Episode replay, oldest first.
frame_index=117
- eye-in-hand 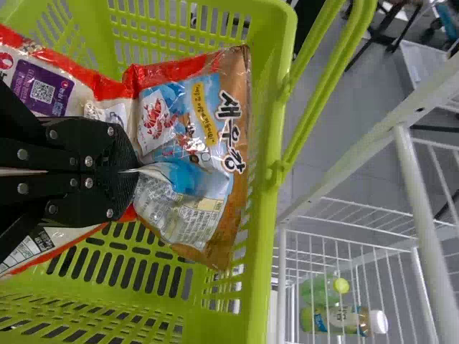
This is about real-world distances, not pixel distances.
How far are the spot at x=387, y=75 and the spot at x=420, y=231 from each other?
194.3 cm
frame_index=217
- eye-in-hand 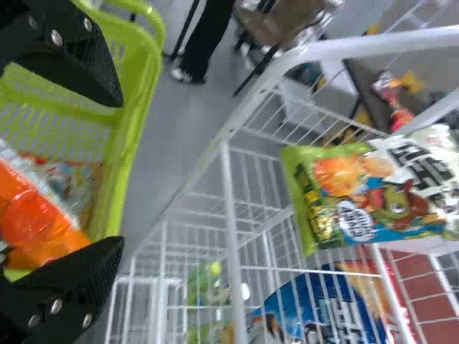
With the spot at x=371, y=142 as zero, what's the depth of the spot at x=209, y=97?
151.2 cm
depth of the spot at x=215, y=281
73.4 cm
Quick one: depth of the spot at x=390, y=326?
36.5 cm
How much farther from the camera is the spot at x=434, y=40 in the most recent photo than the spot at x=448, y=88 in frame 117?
8.0 cm
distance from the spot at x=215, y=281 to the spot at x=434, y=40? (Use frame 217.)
66.5 cm
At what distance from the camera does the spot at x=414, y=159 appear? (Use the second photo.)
35.2 cm
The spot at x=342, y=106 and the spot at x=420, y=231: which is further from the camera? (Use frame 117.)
the spot at x=342, y=106
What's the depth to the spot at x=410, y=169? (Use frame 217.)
34.4 cm
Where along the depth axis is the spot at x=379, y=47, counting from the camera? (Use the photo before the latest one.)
192.5 cm
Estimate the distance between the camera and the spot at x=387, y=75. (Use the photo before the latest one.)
180.4 cm
